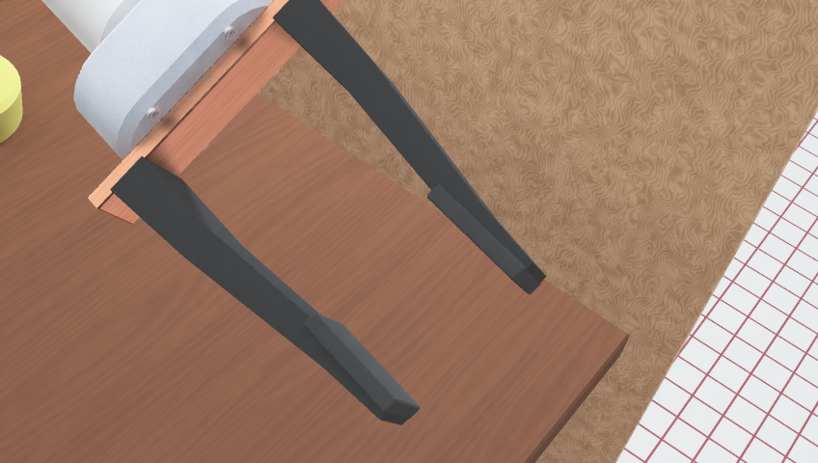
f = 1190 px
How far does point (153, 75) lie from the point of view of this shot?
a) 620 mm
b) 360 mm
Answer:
b
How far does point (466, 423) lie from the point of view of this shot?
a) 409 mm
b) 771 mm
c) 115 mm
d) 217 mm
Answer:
b
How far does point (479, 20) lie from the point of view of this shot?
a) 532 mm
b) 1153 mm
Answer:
b
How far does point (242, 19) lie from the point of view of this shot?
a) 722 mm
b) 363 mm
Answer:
b
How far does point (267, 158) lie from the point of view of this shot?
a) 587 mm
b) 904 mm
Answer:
b
